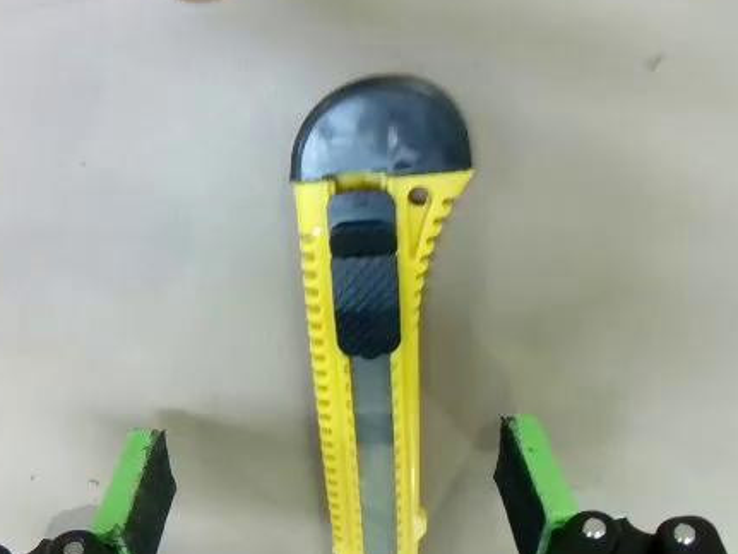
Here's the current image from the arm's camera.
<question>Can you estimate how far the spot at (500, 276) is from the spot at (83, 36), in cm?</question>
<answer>11.0</answer>
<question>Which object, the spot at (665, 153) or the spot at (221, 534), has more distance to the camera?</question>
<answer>spot at (221, 534)</answer>
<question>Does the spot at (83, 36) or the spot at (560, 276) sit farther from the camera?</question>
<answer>spot at (560, 276)</answer>
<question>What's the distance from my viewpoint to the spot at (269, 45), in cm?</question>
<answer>12.3</answer>
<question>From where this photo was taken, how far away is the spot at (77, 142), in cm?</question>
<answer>12.8</answer>
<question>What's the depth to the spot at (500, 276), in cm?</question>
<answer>14.3</answer>
